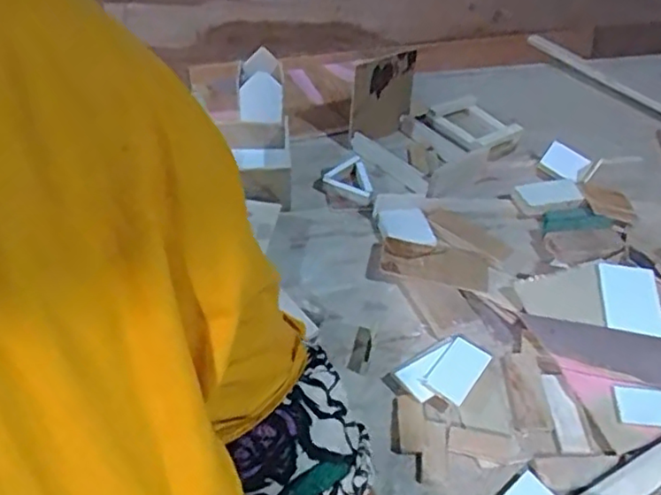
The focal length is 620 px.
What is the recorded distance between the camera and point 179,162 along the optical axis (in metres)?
0.215

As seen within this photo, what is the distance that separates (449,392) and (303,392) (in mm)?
294

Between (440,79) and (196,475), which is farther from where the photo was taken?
(440,79)

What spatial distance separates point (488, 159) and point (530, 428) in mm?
433

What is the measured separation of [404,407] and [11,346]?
0.493 metres

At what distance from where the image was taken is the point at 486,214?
0.856 meters

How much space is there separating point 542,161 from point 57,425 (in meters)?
0.877

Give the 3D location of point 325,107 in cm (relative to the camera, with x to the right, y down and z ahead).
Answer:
(-0.9, -23.9, 105.3)

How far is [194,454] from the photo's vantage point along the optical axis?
0.734ft

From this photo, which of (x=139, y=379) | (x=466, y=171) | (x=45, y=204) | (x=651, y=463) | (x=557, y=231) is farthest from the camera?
(x=466, y=171)

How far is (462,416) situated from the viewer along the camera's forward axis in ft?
2.069

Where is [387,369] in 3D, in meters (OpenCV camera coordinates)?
(0.060, 0.129, 0.657)

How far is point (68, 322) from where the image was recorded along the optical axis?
0.626 ft

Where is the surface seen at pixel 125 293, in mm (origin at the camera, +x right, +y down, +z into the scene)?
(-67, 15, 201)

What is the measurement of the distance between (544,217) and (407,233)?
0.195 m

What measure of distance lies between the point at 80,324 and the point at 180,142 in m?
0.070

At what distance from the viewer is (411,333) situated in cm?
70.9

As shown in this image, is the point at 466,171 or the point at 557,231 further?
the point at 466,171

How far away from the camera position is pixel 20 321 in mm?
181

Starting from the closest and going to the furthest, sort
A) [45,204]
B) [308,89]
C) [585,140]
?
[45,204], [308,89], [585,140]

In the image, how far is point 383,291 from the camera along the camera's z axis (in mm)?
751

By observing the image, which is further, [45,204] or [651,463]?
[651,463]

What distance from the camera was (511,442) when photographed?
607mm
